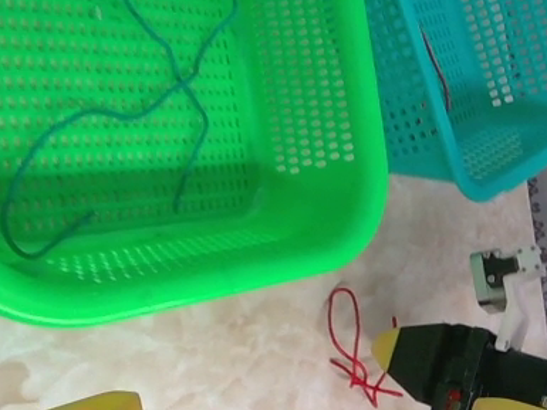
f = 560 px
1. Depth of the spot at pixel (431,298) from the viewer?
52.9 cm.
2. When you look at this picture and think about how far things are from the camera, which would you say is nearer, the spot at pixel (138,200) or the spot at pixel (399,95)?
The spot at pixel (138,200).
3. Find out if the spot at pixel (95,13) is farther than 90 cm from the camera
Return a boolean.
False
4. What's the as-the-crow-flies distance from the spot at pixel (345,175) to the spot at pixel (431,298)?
21.8 cm.
